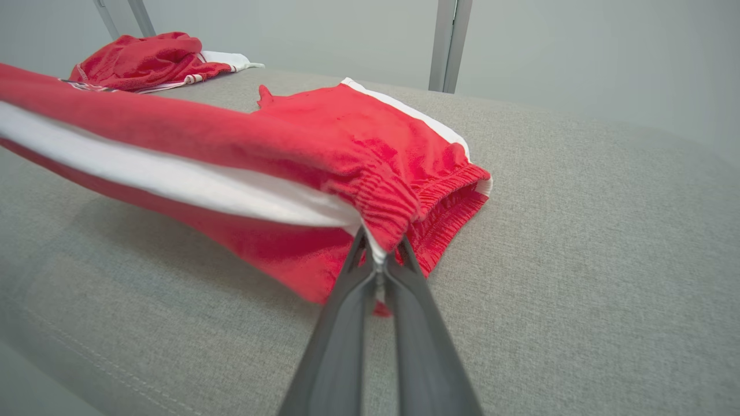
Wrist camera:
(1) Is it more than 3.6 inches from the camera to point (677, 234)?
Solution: yes
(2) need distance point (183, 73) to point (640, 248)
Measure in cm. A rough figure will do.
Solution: 58 centimeters
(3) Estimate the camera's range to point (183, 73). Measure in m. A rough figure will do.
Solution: 0.43 meters
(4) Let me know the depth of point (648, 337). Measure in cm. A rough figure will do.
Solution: 16 centimeters
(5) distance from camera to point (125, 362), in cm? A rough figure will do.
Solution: 18 centimeters
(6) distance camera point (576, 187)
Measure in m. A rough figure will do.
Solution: 0.25 meters
